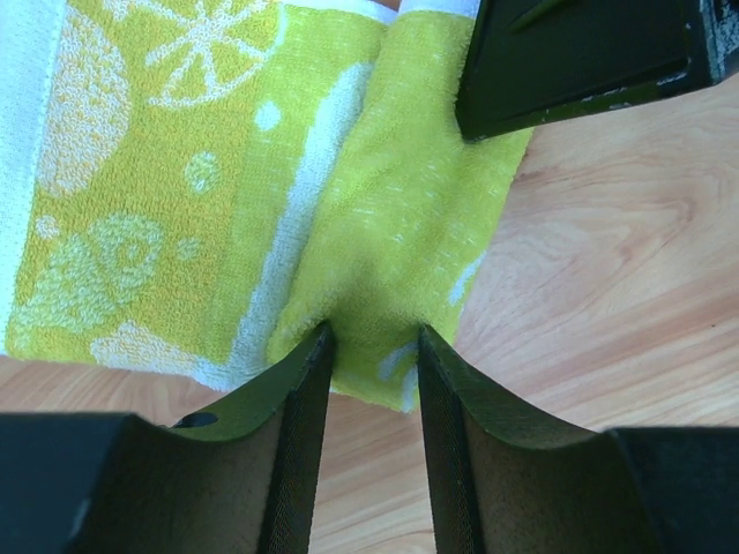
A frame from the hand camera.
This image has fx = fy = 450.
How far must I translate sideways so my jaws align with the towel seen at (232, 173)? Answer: left 0.044 m
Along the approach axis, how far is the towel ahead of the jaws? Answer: ~0.035 m
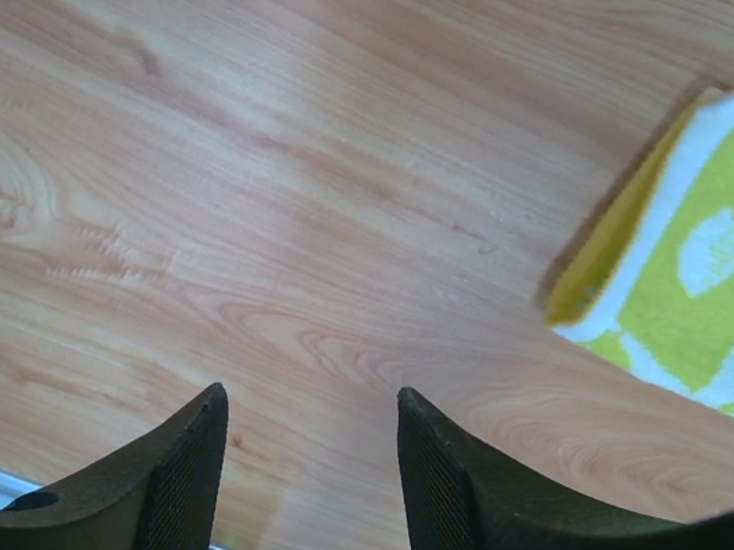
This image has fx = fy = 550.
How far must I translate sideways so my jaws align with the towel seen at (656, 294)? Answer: right 0.163 m
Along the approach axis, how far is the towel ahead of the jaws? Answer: ~0.099 m
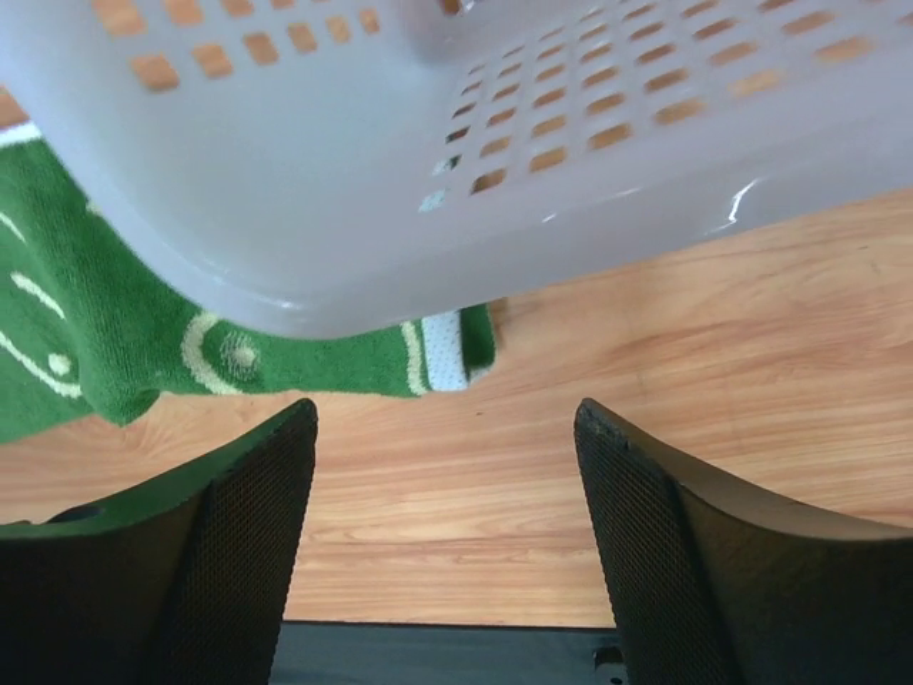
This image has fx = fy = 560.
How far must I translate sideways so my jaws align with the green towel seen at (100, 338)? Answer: left 0.139 m
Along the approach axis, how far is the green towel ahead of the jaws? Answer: ~0.061 m
